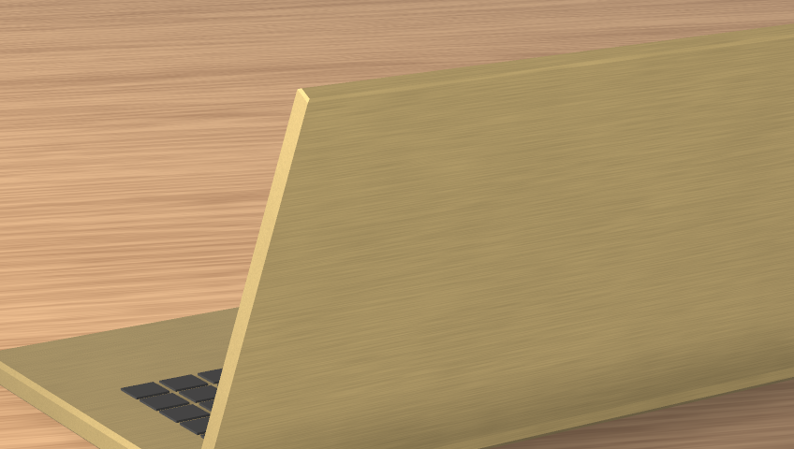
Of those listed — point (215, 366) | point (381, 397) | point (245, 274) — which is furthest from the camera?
point (245, 274)

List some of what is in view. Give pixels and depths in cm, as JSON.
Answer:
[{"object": "laptop", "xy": [480, 263], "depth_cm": 94.5}]

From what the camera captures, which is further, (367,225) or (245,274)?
(245,274)

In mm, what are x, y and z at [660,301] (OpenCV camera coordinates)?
(110, 32, 1023)

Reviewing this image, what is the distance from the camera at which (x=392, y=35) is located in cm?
202.6

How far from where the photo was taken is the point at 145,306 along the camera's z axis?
125.0 centimetres

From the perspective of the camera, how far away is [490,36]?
201.5 cm

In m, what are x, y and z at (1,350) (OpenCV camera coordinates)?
(-0.184, 0.059, 1.138)

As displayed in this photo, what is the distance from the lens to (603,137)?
3.054 ft

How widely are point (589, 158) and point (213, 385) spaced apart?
9.21 inches

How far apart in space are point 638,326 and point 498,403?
6.8 centimetres

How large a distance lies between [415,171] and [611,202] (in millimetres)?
106

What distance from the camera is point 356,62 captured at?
6.262 ft

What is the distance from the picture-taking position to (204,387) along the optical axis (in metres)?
1.076

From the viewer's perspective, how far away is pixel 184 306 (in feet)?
4.097

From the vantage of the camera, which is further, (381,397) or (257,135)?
(257,135)

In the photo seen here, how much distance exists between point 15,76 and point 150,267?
0.588 m

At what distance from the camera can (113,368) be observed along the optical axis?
110.9 centimetres
